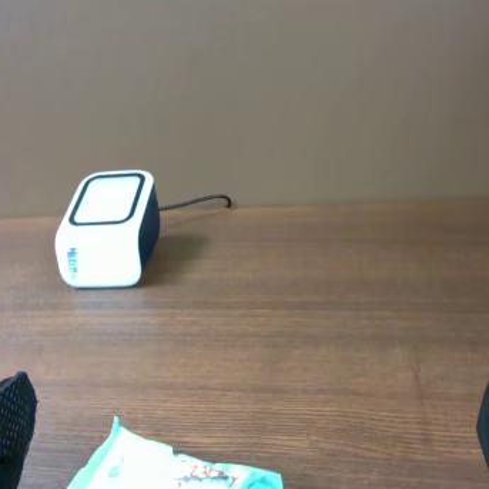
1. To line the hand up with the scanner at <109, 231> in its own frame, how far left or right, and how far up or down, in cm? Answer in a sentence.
The in-plane displacement from the gripper axis to the scanner at <109, 231> amounts to 15.2cm to the left and 12.4cm down.
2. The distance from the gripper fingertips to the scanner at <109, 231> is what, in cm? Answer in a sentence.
The scanner at <109, 231> is located 40.4cm from the end effector's fingertips.
